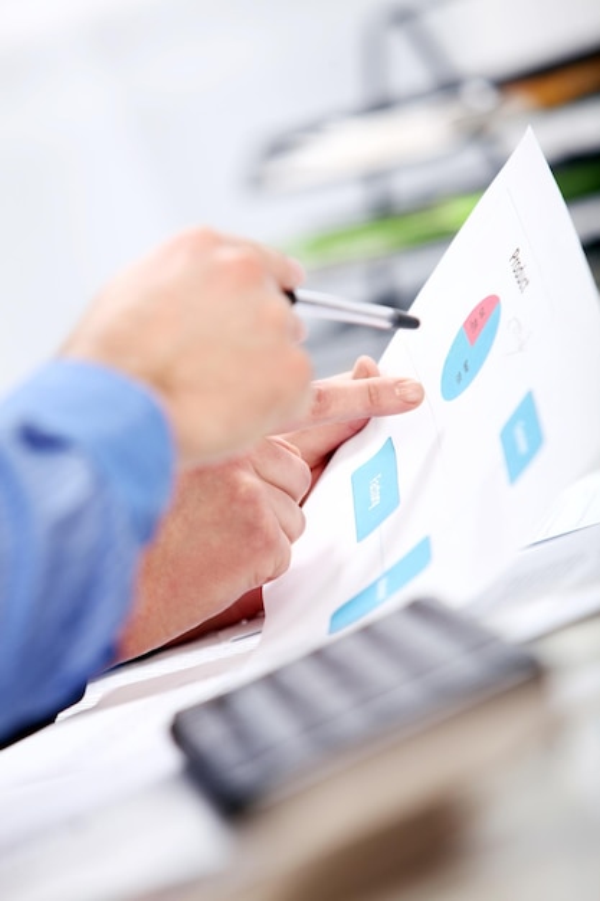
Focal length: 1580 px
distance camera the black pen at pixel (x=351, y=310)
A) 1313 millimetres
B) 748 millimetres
B) 748 millimetres
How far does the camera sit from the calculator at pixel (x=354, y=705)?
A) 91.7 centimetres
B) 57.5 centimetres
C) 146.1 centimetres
B) 57.5 centimetres
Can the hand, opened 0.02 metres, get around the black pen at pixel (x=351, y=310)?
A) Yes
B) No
A) Yes
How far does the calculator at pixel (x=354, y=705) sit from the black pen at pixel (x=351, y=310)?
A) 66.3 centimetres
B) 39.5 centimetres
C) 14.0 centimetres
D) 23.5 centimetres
D) 23.5 centimetres
